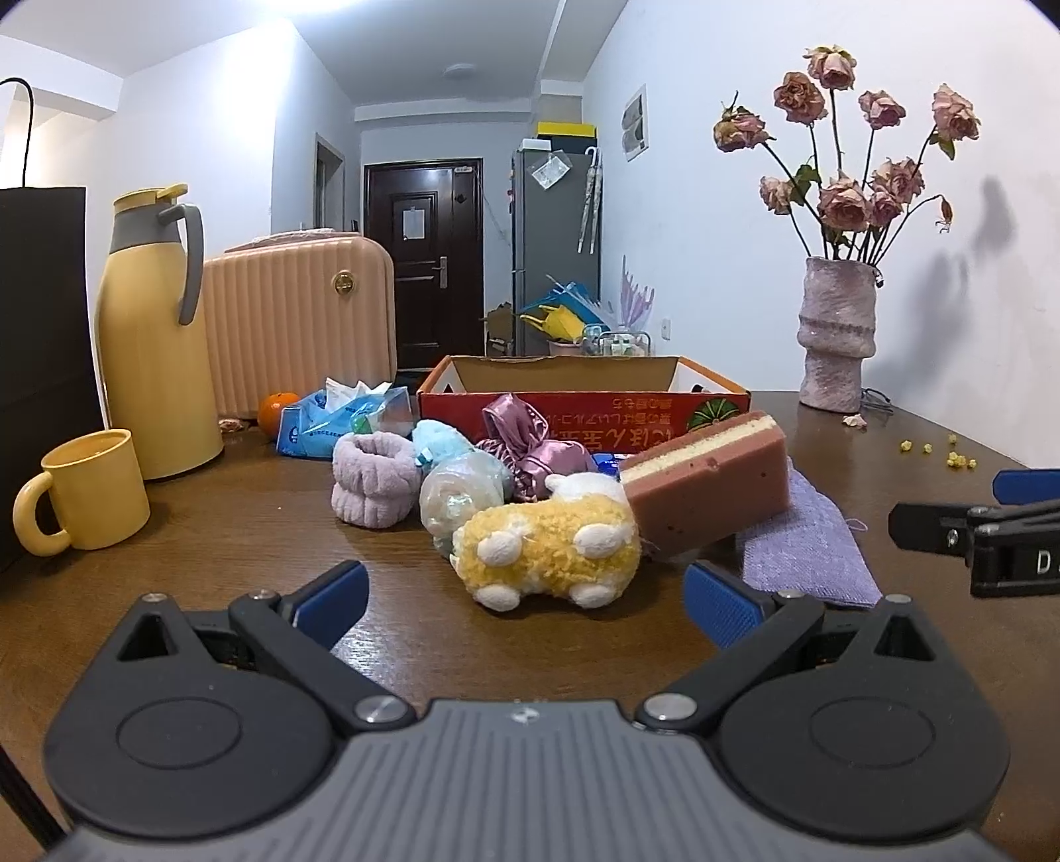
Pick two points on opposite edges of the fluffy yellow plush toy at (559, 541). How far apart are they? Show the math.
Physical size ≈ 10.1 cm
Opposite edges: (453, 546), (638, 538)
Size in pixels = √((638 − 453)² + (546 − 538)²) = 185 px
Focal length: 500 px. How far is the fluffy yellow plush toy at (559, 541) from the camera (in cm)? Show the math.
Distance from the camera = focal length × physical size / size in pixels = 500 × 10.1 / 185 = 27.3 cm
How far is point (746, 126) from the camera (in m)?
0.452
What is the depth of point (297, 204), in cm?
274.2
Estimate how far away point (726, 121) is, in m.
0.474
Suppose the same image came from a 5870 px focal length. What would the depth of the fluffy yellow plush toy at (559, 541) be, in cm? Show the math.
Distance from the camera = focal length × physical size / size in pixels = 5870 × 10.1 / 185 = 320.5 cm
